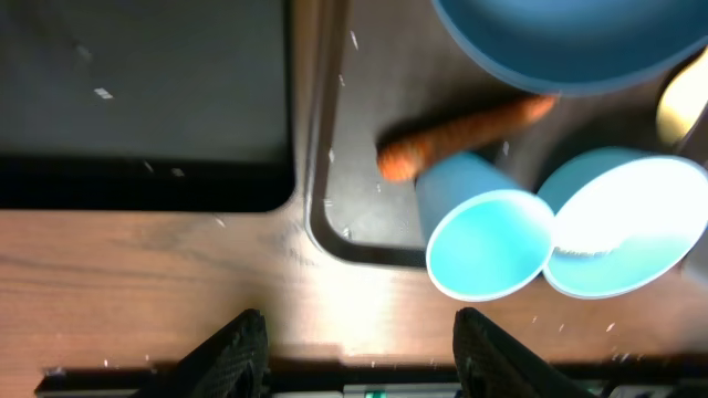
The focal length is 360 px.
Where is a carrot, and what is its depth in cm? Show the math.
Location: (409, 155)
Edges: (379, 170), (545, 96)
Size in the image = sqrt((545 - 379)**2 + (170 - 96)**2) = 182 px
Actual size ~ 12.0 cm
Distance = focal length * actual size / size in the image = 360 * 12.0 / 182 = 23.7 cm
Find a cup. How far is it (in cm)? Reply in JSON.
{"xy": [485, 220], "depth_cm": 25.5}
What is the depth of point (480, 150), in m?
0.268
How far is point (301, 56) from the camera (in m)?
0.224
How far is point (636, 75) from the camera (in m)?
0.196
